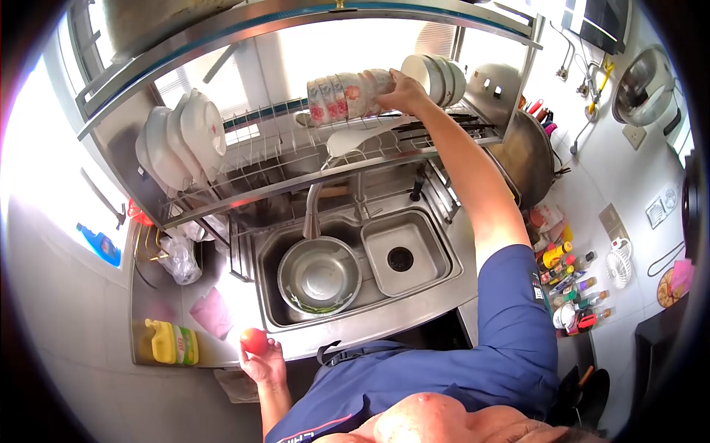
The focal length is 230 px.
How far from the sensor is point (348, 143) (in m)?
0.459

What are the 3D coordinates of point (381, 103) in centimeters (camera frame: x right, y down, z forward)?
(6.0, -21.6, 43.6)

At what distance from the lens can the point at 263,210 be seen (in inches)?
25.79

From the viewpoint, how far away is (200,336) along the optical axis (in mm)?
609

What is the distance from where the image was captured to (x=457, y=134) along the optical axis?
0.326 meters

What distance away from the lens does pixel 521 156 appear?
61.3cm

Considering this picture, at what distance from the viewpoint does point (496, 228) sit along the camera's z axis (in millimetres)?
274

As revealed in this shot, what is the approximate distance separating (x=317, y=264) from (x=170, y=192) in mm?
700

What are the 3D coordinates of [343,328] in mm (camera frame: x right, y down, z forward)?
(-30, 382, 646)

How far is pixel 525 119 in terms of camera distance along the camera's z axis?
55.0 cm

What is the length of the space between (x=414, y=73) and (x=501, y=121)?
260mm

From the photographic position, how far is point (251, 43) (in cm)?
38.9

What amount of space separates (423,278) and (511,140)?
2.106 ft

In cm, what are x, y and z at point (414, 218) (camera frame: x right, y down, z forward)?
(26.8, 4.8, 96.7)

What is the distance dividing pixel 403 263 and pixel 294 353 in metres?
0.553

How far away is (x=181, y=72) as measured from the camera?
1.274 ft
